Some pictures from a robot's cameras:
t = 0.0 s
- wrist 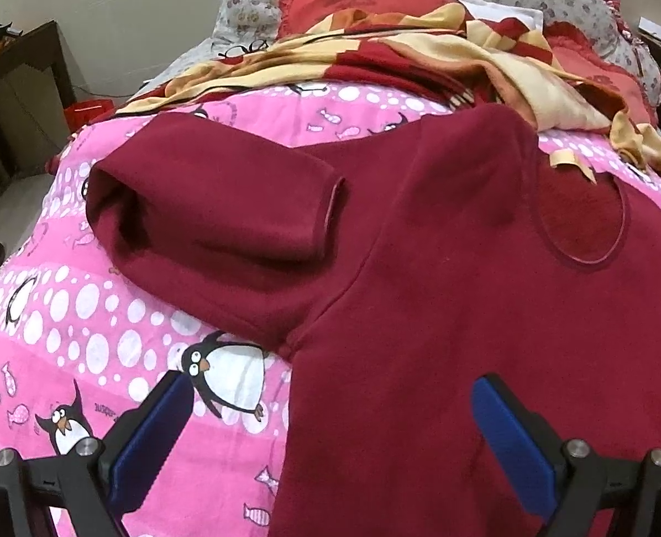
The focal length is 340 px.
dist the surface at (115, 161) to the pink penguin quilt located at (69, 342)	4.8 in.
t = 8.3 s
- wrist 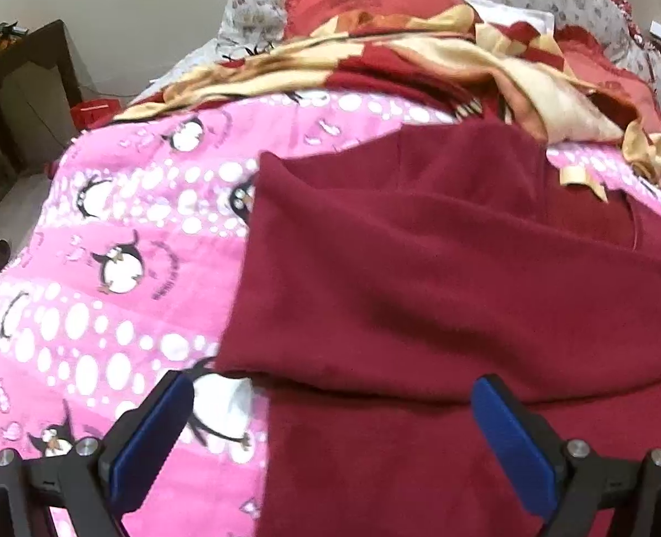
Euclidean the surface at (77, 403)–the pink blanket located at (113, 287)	3.2 in.
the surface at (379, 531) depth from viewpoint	4.8 in.
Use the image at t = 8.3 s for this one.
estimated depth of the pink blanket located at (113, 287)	7.7 in.
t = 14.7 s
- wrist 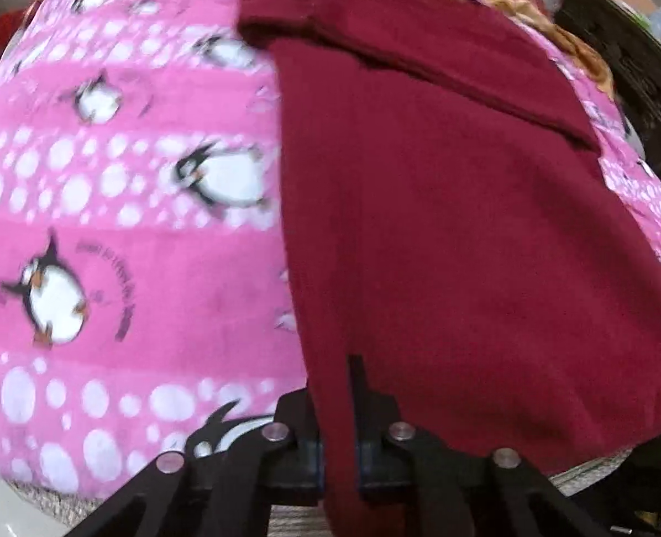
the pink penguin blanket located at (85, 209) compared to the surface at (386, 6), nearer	The pink penguin blanket located at (85, 209).
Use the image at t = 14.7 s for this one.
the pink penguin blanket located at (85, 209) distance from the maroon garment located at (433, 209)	7.6 in.
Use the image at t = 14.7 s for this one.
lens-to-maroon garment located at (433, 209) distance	7.1 in.
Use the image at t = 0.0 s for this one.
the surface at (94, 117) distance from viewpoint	42.7 in.
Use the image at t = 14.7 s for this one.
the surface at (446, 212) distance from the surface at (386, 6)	9.7 in.
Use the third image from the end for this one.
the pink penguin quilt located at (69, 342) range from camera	6.6 in.
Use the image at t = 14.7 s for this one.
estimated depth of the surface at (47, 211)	5.3 in.
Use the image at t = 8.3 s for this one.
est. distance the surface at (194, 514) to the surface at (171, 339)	4.1 in.
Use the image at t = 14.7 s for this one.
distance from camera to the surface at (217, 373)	5.5 in.
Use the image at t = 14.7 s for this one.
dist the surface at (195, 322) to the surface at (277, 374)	1.7 in.
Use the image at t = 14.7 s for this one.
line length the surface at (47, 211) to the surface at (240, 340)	5.2 in.
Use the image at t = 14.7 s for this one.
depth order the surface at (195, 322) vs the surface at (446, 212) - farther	The surface at (446, 212).
